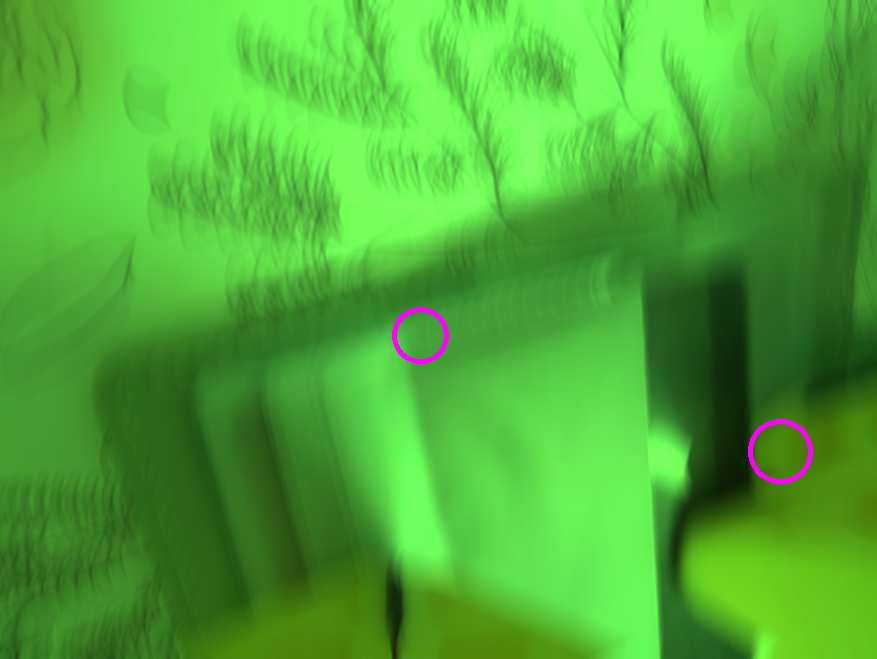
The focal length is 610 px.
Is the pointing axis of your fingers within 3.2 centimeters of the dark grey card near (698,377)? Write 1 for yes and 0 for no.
0
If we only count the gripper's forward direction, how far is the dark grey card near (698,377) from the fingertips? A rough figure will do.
3 centimeters.
